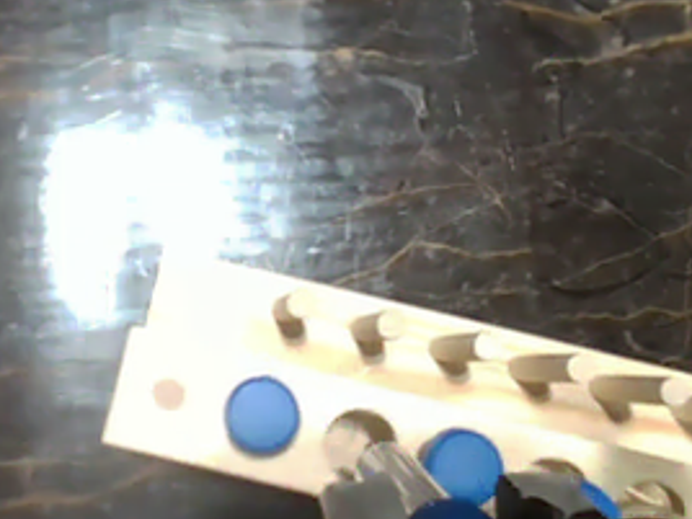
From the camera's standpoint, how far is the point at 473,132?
0.440 metres

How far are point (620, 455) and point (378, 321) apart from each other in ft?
0.307

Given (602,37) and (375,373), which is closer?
(375,373)

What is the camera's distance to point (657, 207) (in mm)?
447

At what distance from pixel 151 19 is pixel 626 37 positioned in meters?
0.178

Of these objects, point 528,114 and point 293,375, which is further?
point 528,114

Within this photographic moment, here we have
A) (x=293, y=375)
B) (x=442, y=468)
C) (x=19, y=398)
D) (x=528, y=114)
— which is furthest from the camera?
(x=528, y=114)

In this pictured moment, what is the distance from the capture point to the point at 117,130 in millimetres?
424

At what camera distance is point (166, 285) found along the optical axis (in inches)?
16.26

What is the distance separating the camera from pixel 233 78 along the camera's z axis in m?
0.430

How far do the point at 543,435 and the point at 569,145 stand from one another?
135 millimetres

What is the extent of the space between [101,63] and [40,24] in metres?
0.027

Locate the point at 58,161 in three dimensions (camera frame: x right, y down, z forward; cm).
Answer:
(-10.5, -3.6, 42.0)

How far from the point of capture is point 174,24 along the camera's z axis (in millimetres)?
429

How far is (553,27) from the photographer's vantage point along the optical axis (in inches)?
17.60

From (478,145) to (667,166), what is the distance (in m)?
0.071

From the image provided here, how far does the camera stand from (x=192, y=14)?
430 mm

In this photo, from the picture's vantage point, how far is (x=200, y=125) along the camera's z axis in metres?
0.428

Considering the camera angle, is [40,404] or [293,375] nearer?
[293,375]

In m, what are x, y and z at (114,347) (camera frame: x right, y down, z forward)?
(-0.084, 0.032, 0.418)

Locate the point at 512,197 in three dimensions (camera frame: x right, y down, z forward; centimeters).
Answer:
(6.1, -2.3, 44.0)

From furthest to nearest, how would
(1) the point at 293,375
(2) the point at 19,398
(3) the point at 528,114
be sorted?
(3) the point at 528,114
(2) the point at 19,398
(1) the point at 293,375

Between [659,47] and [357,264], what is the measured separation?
0.141 meters
